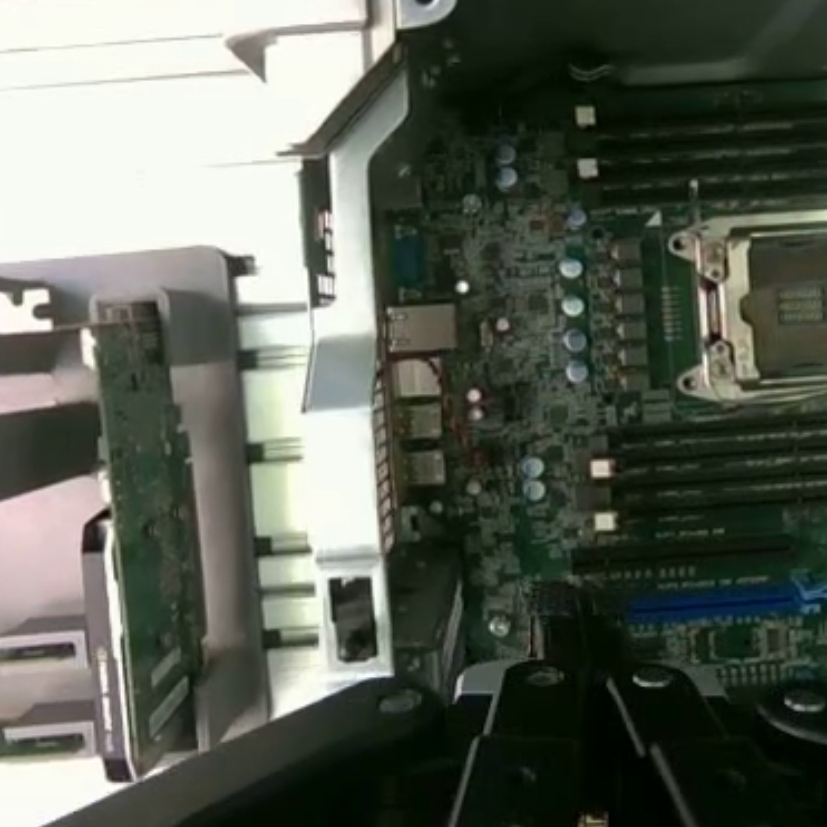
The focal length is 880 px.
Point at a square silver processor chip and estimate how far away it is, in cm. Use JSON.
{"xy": [796, 288], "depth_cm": 35.3}
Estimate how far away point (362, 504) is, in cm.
20.3
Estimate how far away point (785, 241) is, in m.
0.353
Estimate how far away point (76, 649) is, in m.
0.341
